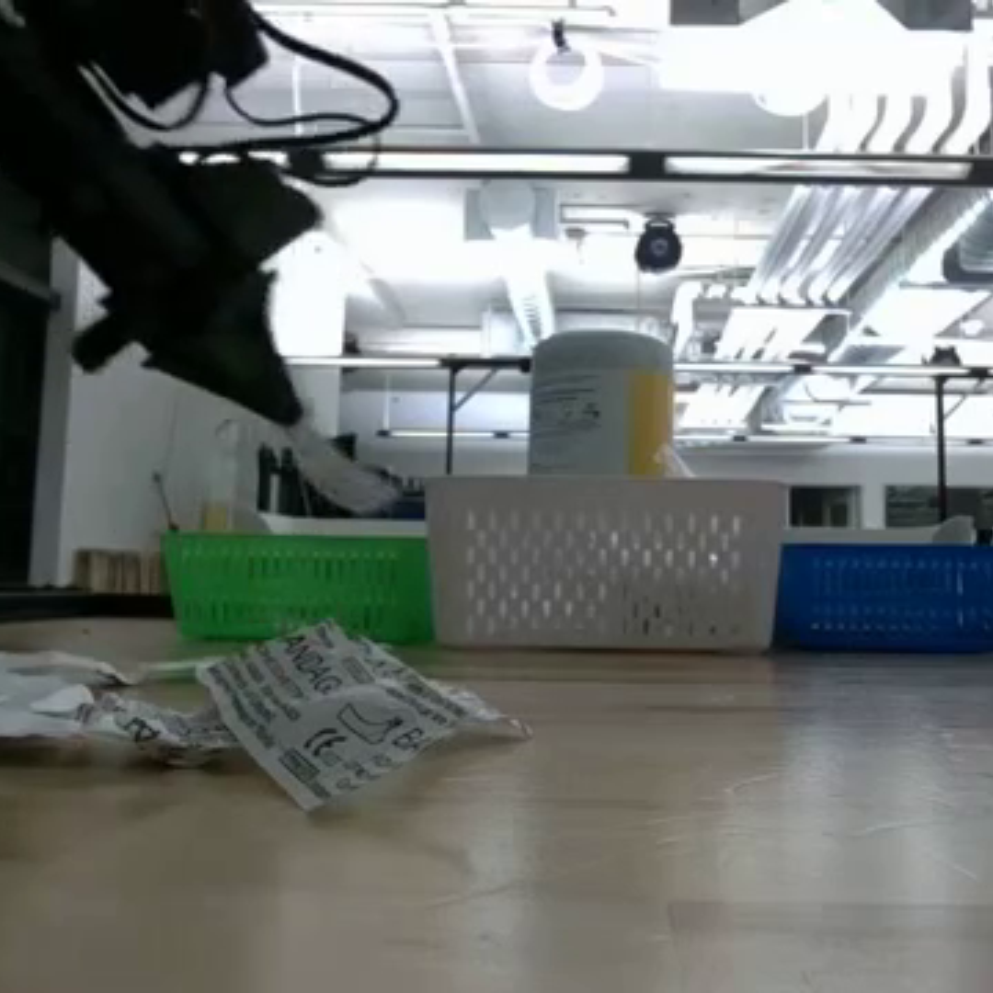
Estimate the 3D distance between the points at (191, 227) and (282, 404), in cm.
9.7
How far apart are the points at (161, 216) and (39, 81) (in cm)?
7.0
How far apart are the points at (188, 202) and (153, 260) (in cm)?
4.1
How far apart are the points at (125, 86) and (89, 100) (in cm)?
1.9
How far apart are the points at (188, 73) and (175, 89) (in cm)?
1.1
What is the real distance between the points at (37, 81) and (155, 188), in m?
0.060
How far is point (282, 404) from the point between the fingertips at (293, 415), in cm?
1.3
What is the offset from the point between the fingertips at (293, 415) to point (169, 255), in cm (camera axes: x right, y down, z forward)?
-3.6, -7.0, -6.7
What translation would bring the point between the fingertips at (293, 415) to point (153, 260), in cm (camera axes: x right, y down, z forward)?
-4.2, -6.6, -7.1
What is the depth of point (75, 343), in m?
0.479
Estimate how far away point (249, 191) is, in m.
0.467
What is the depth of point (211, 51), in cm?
42.4
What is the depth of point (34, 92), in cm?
39.3
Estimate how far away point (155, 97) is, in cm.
42.4
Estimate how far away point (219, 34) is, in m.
0.421
